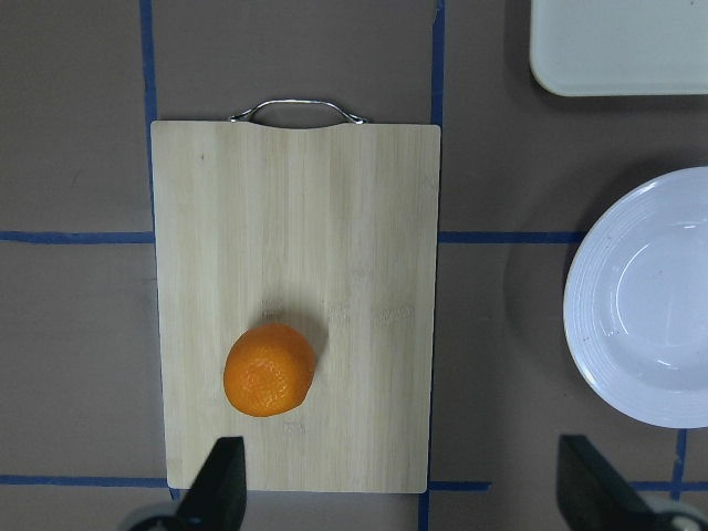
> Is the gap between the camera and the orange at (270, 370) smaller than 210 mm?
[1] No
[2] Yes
1
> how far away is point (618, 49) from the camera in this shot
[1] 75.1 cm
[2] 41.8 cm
2
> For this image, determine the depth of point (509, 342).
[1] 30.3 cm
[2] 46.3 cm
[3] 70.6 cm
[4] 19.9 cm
2
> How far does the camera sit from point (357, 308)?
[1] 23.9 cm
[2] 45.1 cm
2
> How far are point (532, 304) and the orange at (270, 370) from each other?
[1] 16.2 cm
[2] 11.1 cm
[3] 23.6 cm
3
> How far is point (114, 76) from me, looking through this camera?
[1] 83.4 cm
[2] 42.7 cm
2
